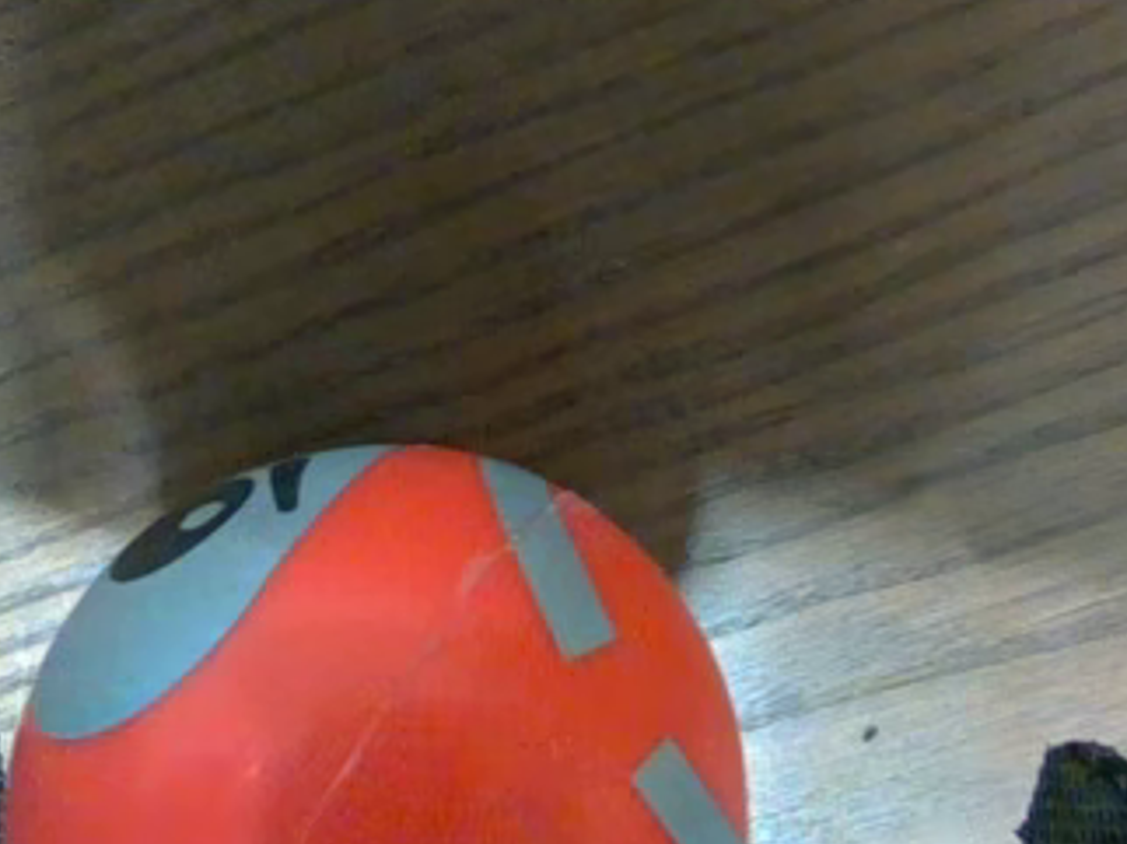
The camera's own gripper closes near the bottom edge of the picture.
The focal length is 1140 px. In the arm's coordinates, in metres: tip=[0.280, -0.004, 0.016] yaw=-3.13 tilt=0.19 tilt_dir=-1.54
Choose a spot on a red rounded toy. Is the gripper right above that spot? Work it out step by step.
Red rounded toy: at (372, 807)
Going straight down, the gripper lands at: (505, 822)
Error right in the picture ≈ -0.009 m
Error up in the picture ≈ 0.014 m
Picture right, in the arm's axes = (cos(yaw), sin(yaw)) = (cos(-3.13), sin(-3.13)) = (-1.000, -0.012)
Picture up, in the arm's axes = (-sin(yaw), cos(yaw)) = (0.012, -1.000)
Move = error right × picture right + error up × picture up = -0.009 × (-1.000, -0.012) + 0.014 × (0.012, -1.000) = (0.009, -0.014) m
New position = tip + move = (0.280, -0.004) + (0.009, -0.014) = (0.289, -0.018) m
Distance to move = √(0.009² + (-0.014)²) = 0.017 m
Lined up (within 0.02 m)? 0.017 < 0.02, so yes
